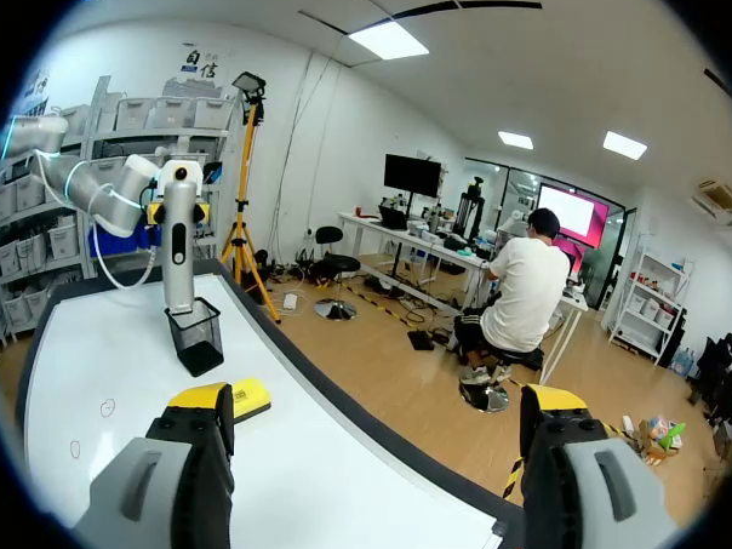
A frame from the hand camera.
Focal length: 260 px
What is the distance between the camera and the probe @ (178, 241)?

0.27 metres

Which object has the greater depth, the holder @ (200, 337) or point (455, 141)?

point (455, 141)

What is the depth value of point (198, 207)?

0.28 metres

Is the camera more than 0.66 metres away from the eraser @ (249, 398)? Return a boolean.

false

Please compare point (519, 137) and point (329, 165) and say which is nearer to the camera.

point (329, 165)

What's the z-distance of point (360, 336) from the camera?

1.93 metres

